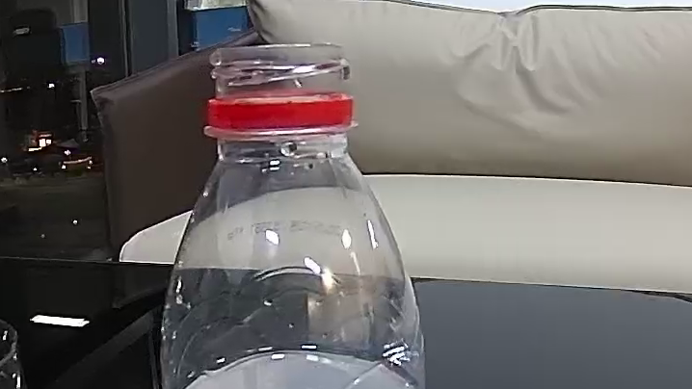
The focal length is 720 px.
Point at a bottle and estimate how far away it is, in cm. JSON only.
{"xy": [292, 347], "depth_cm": 14.5}
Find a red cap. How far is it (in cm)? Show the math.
Location: (277, 112)
Edges: (207, 114), (353, 111)
Size in the image = √((353 − 207)² + (114 − 111)²) = 146 px
Real size ≈ 3.1 cm
Distance from the camera = focal length × real size ÷ size in the image = 720 × 3.1 ÷ 146 = 15.3 cm
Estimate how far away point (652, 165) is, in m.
1.156
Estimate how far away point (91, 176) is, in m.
2.076
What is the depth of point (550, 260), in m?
0.824
